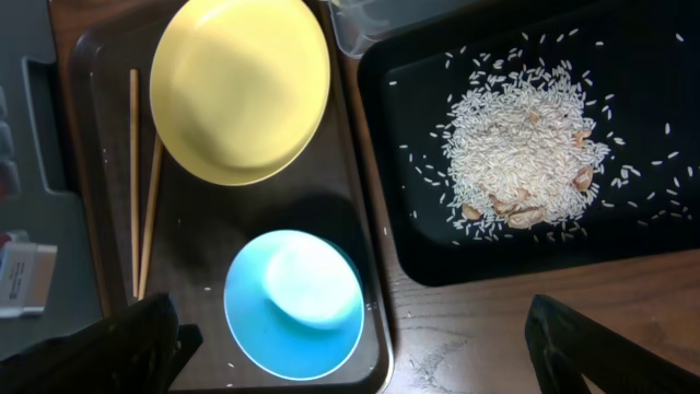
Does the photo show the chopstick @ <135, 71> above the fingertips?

yes

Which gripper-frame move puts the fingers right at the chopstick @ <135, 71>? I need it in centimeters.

left: 22.4, up: 3.6, forward: 31.5

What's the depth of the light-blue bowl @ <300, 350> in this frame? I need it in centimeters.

30.7

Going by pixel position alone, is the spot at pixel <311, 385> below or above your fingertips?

below

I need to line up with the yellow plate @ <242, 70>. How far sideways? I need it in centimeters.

left: 10.1

